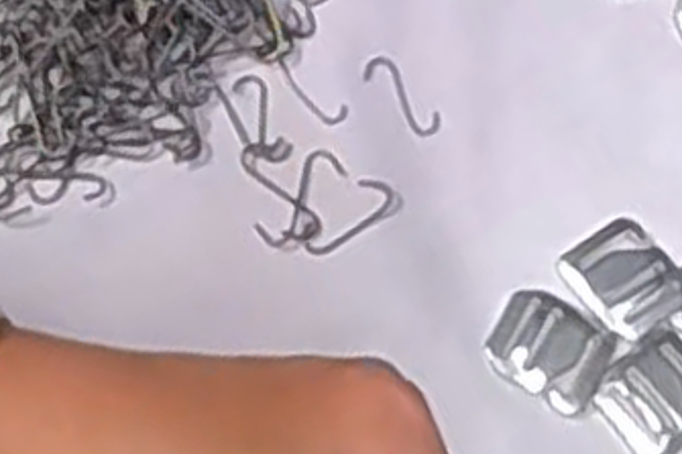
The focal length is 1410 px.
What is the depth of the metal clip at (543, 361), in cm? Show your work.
Edge pixels: (499, 317), (601, 380)
True size ≈ 3.7 cm
Size in pixels = √((601 - 499)² + (380 - 317)²) = 120 px
Depth = focal length × true size / size in pixels = 1410 × 3.7 / 120 = 43.5 cm
